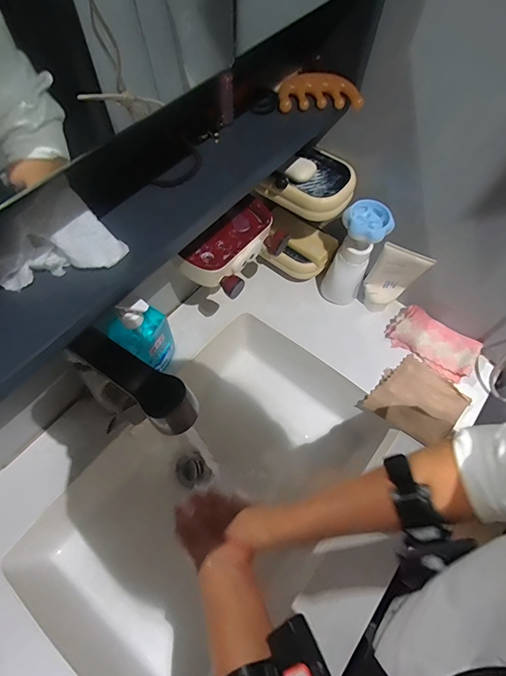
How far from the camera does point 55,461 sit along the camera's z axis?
560 mm

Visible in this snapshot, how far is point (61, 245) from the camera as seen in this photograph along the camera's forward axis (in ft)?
0.980

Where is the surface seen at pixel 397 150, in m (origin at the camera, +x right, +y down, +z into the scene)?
(0.205, -0.266, 0.538)

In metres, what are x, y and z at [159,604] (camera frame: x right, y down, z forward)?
(-0.139, 0.399, 0.567)

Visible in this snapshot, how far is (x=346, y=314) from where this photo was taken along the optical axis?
697mm

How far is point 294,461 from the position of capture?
646mm

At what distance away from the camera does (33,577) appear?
505mm

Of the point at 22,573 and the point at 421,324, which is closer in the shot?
the point at 22,573

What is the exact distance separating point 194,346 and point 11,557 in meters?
0.387

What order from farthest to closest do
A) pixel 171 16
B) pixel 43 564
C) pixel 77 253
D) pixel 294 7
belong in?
pixel 171 16, pixel 43 564, pixel 294 7, pixel 77 253

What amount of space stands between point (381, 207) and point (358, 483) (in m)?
0.394

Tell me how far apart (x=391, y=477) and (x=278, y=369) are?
1.234 ft

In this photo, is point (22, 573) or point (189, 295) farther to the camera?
point (189, 295)

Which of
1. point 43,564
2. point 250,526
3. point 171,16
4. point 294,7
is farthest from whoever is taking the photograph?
point 171,16

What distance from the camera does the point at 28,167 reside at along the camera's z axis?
1.699 feet

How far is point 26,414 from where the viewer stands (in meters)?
0.547

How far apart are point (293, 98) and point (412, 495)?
448 mm

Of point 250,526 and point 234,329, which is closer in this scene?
point 250,526

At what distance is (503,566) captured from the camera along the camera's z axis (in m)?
0.287

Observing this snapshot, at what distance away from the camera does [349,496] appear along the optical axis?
1.256ft

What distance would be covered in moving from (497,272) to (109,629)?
2.473ft

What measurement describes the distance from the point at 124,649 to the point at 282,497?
0.967 ft

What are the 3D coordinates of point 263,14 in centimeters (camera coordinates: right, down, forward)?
(1.4, -44.5, 52.1)
